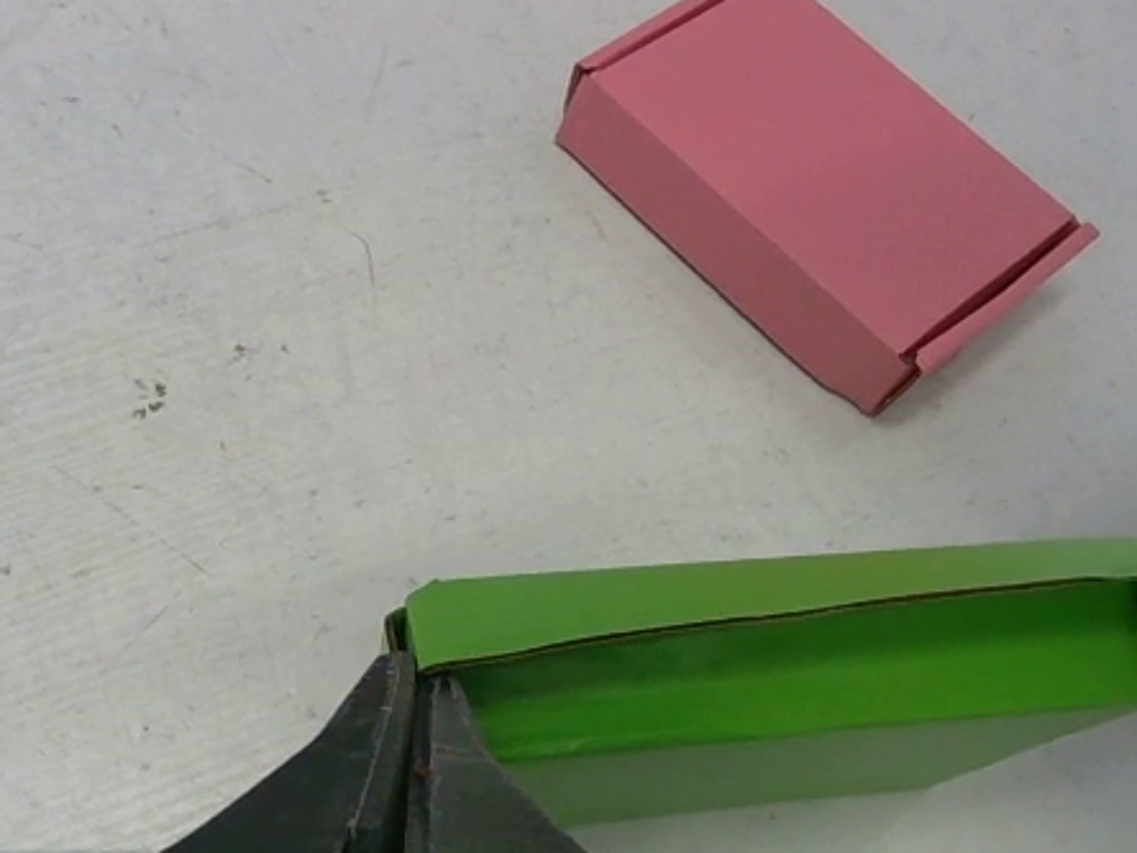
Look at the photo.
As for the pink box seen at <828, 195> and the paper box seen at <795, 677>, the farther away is the pink box.
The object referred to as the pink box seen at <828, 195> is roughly 5.1 inches long.
